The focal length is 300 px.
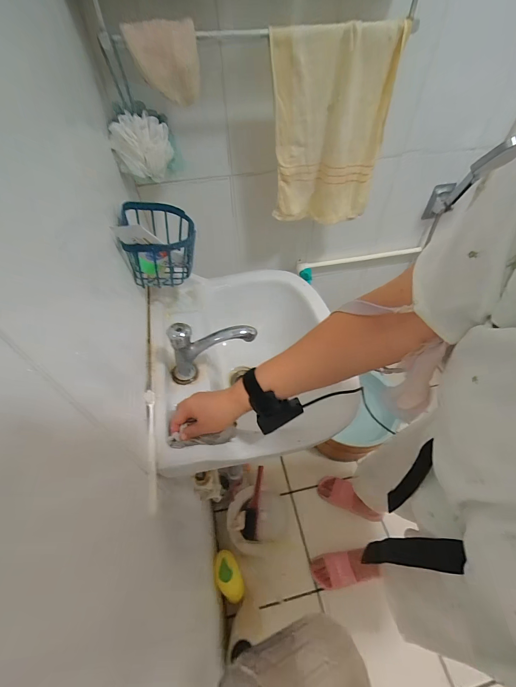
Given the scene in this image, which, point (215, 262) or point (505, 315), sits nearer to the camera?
point (505, 315)

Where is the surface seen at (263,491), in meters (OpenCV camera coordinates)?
(0.021, 0.533, 1.072)

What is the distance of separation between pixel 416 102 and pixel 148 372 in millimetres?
931

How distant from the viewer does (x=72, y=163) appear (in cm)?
59.3

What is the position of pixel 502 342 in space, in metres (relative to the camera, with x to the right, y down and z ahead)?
(0.169, -0.001, 0.205)

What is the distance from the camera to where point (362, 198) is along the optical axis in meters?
0.792

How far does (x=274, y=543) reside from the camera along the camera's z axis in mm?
971

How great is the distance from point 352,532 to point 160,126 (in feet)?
4.406

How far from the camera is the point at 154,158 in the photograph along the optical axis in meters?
0.592

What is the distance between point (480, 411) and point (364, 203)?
72.1 cm

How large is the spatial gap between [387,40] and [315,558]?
1399mm

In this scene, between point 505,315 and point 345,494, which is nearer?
point 505,315

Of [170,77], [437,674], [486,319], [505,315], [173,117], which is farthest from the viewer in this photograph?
[437,674]

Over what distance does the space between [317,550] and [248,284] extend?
0.961 metres

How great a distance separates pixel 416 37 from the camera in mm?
598

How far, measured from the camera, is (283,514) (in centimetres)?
107.3

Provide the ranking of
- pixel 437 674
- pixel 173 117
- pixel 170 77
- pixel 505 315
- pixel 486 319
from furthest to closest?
pixel 437 674 > pixel 173 117 > pixel 170 77 > pixel 486 319 > pixel 505 315

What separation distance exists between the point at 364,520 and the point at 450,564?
0.929 m

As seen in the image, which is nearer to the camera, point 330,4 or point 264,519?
point 330,4

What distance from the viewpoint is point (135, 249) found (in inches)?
19.56

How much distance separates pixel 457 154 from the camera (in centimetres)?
90.3

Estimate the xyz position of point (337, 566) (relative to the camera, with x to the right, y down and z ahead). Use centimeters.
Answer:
(27.3, 76.4, 101.7)

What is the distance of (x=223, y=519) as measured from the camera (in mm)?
1073
